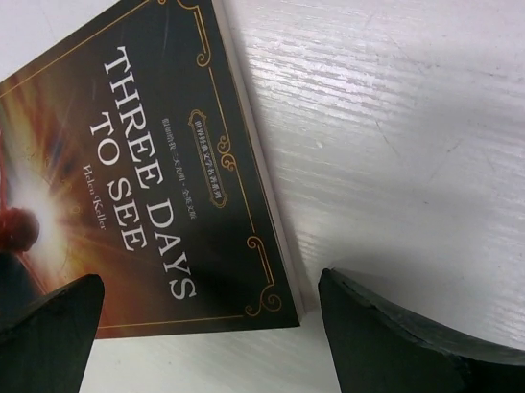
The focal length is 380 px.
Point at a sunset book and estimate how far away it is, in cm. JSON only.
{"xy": [109, 162], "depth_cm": 16.9}
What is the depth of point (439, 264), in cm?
12.4
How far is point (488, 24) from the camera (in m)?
0.105
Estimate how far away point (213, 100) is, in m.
0.140
